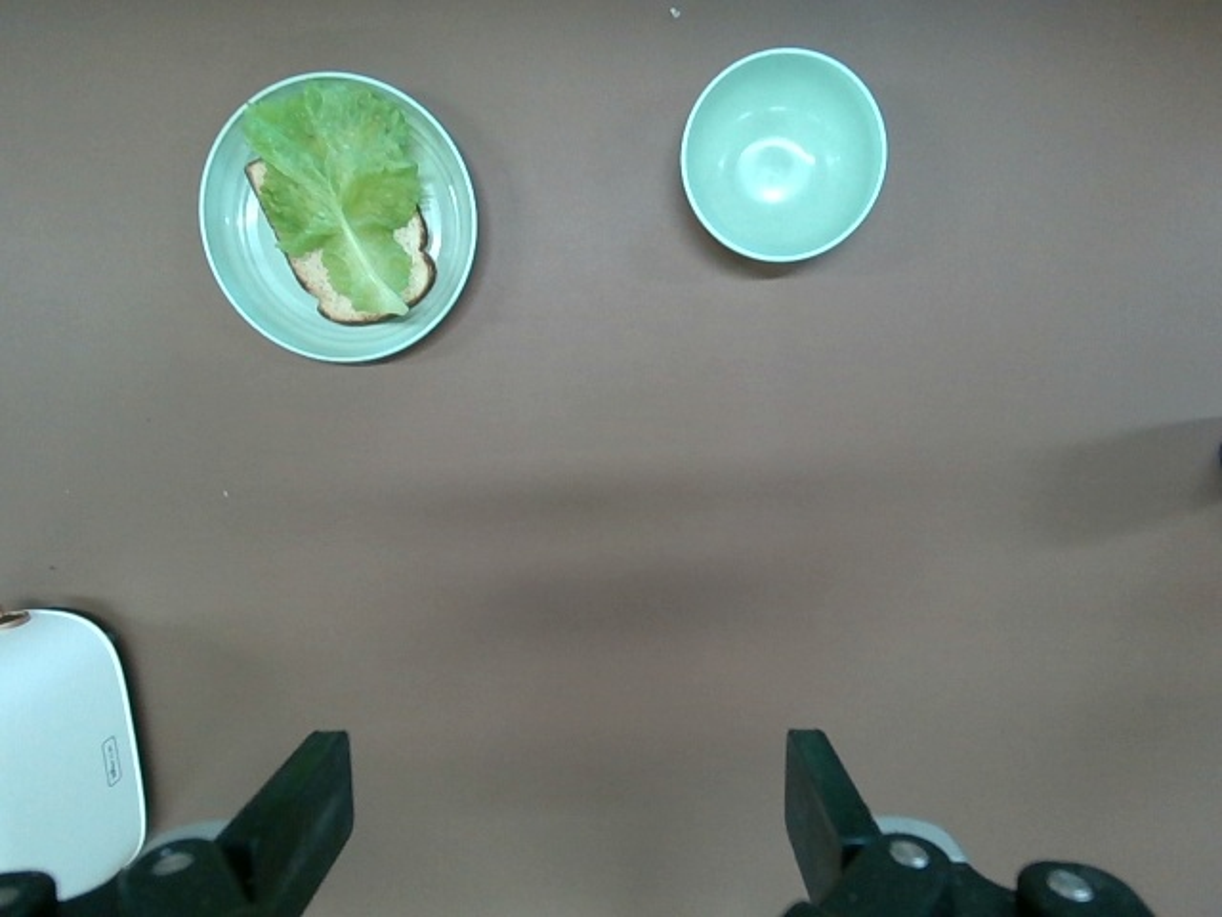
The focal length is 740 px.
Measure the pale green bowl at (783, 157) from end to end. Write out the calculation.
Real span ≈ 13.4 cm
Edge pixels: (783, 48), (783, 260)
Apparent span = 260 − 48 = 212 px
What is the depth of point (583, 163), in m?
0.54
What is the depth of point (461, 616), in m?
0.60
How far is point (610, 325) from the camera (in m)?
0.56
